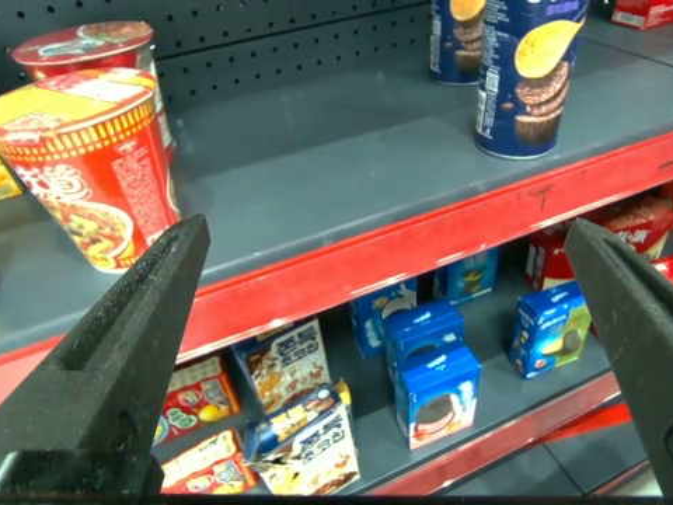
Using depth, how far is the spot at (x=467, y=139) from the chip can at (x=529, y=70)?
~7.7 centimetres
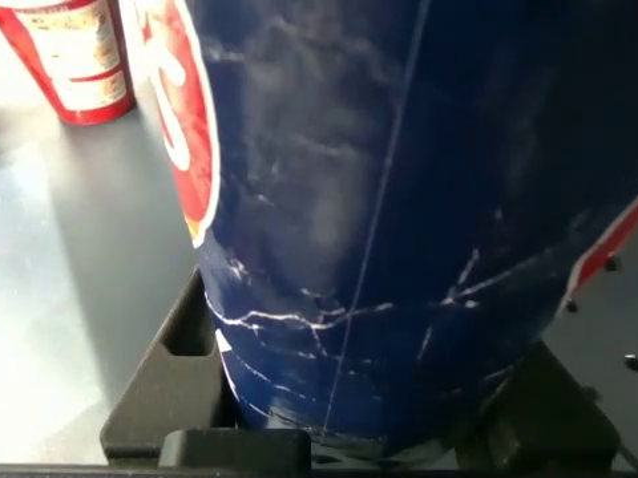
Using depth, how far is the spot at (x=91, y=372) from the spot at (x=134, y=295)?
~5.6 centimetres
